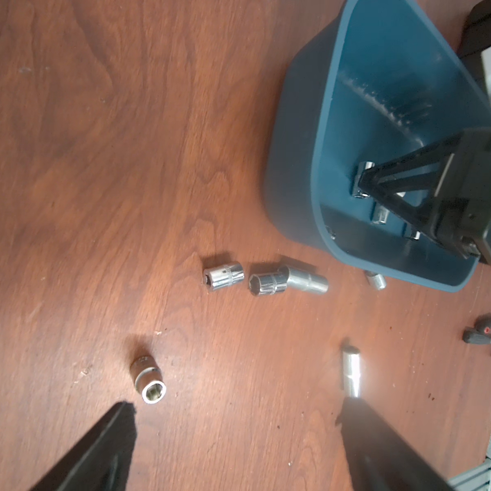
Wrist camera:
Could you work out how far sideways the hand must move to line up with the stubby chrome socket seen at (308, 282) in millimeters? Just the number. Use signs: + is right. 55
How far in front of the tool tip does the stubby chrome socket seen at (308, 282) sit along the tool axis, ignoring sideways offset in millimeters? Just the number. 131
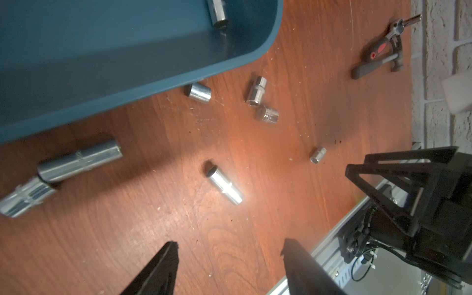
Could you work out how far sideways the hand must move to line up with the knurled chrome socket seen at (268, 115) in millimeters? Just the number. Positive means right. 41
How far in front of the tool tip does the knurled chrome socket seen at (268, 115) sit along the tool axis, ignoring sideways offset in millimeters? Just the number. 128
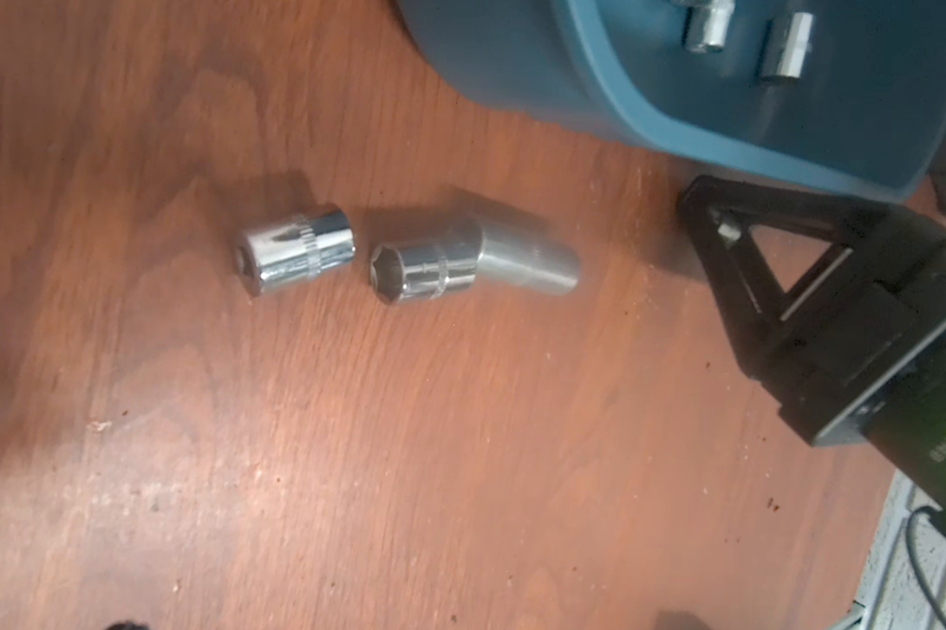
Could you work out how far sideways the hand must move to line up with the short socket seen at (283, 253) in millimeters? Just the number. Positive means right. -28
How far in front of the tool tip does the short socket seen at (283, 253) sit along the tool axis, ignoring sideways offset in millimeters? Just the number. 59
